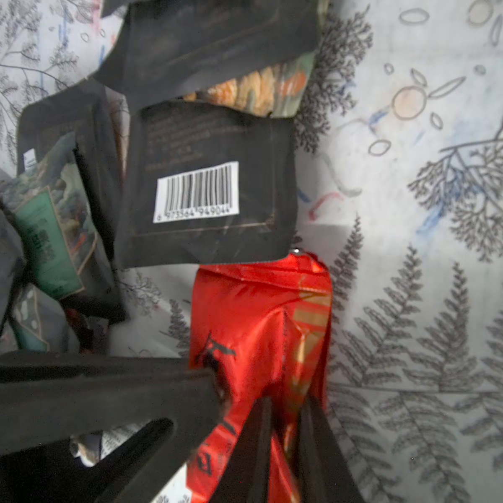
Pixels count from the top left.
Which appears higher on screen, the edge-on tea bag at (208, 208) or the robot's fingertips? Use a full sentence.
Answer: The edge-on tea bag at (208, 208) is higher in the 2D image.
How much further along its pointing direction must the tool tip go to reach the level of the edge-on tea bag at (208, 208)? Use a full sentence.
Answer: Only counting the approach direction, the edge-on tea bag at (208, 208) is forward of the fingertip plane by 3.4 cm.
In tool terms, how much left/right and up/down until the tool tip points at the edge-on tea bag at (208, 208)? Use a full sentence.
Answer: The sideways and vertical offset from the gripper's axis to the edge-on tea bag at (208, 208) is 2.8 cm left and 5.5 cm up.
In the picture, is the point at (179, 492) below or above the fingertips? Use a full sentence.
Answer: The point at (179, 492) appears below the fingertips in the picture.
